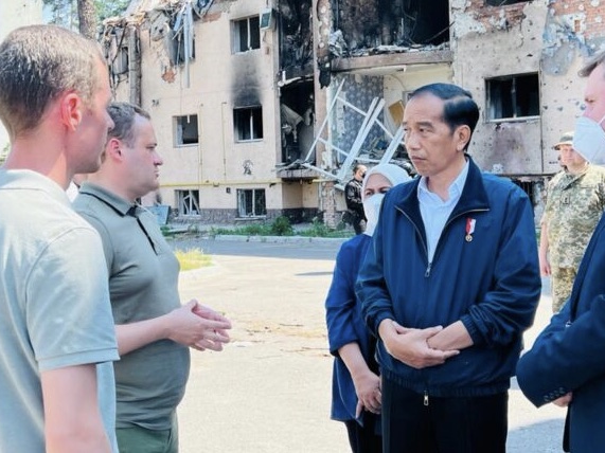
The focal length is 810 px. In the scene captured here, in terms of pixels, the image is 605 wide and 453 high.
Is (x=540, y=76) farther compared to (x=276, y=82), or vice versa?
(x=276, y=82)

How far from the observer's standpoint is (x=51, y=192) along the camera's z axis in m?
1.84

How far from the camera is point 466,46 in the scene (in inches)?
878

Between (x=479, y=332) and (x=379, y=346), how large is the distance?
1.75ft

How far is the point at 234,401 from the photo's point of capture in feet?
21.5

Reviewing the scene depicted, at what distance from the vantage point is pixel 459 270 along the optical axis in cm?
318

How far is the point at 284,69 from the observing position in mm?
27152

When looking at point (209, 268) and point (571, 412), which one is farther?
point (209, 268)

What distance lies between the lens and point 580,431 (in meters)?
2.52

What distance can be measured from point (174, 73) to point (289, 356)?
24.3 metres

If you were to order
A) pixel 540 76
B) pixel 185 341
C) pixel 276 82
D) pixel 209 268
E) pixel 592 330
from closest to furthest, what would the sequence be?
pixel 592 330
pixel 185 341
pixel 209 268
pixel 540 76
pixel 276 82

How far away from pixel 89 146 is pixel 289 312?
28.9 feet

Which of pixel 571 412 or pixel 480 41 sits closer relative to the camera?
pixel 571 412

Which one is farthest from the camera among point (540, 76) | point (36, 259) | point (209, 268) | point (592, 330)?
point (540, 76)

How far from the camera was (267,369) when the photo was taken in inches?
300

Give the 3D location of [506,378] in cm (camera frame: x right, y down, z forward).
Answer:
(81, 61, 318)

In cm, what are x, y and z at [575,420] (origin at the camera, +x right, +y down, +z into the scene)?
(88, 62, 255)

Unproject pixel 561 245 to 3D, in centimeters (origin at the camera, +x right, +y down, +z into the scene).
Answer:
(214, 15, 660)

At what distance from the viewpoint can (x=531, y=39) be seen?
69.1 feet

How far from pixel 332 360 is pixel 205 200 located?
2307 centimetres

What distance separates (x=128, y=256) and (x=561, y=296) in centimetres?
459

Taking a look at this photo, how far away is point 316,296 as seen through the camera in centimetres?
1184

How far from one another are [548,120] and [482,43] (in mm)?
2936
